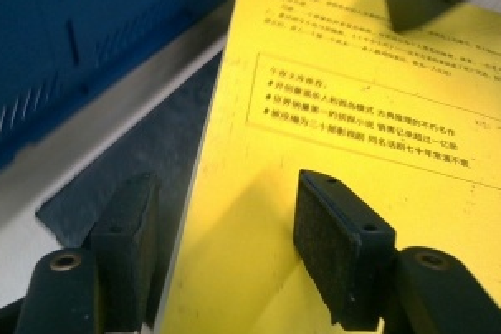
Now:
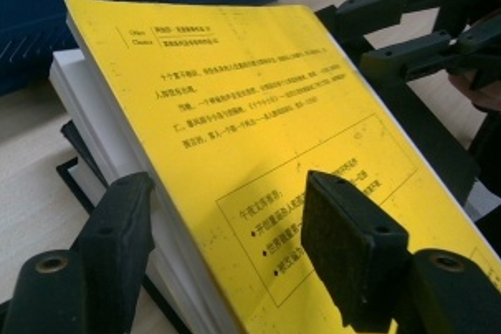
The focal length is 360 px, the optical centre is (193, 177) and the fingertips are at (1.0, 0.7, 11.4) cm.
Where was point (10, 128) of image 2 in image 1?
[8, 208]
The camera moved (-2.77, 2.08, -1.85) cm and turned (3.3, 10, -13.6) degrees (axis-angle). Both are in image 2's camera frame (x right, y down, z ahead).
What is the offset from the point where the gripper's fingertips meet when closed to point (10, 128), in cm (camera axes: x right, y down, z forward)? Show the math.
Match in image 1: (8, 208)
Lens distortion: small
Without the rotation = (8, 208) rotated by (-3.3, -10, 13.6) degrees = (-86, 176)
Disparity in x = -86 − 10 = -96 px
Pixels from centre = -86 − 193 = -279 px
Depth = (focal length × move right − pixels from centre × move ahead) / disparity = (360 × (-2.77) − (-279) × (-1.85)) / (-96) = (-997.2 − 516.15) / (-96) = -1513.35 / (-96) = 15.8 cm
Right of the camera = (x − centre x) × depth / focal length = (10 − 193) × 15.8 / 360 = -8.0 cm
Down from the camera = (y − centre y) × depth / focal length = (128 − 177) × 15.8 / 360 = -2.2 cm
From the fingertips = (right, down, depth) − fingertips = (-8.0, -2.2, 15.8) − (1.0, 0.7, 11.4) = (-9.0, -2.9, 4.4) cm
Between the fingers? no
